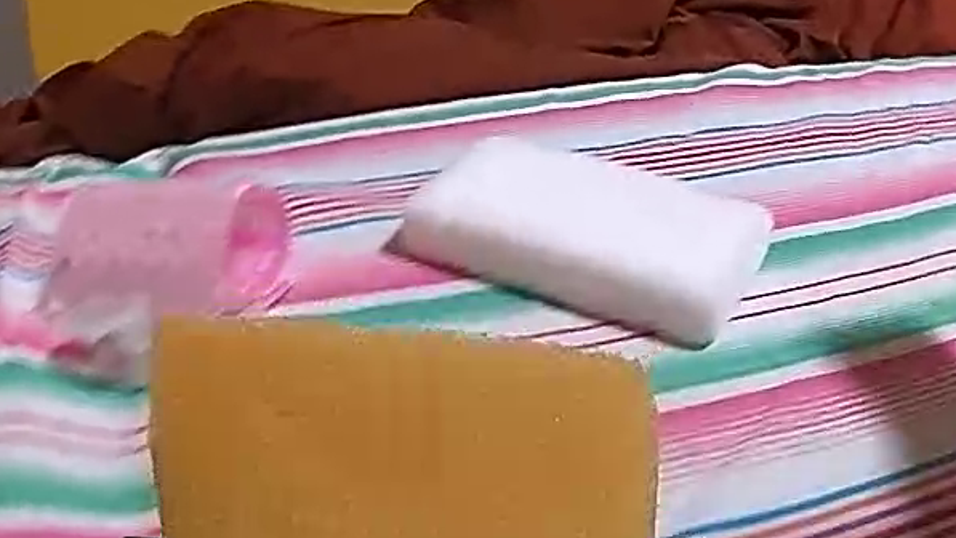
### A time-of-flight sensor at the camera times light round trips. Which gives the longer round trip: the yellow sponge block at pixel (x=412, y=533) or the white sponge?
the white sponge

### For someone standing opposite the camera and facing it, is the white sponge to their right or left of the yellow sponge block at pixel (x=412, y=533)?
left

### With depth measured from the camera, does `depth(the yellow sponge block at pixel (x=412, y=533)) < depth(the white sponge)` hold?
yes

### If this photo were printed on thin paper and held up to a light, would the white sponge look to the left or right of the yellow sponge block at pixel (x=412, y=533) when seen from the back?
left

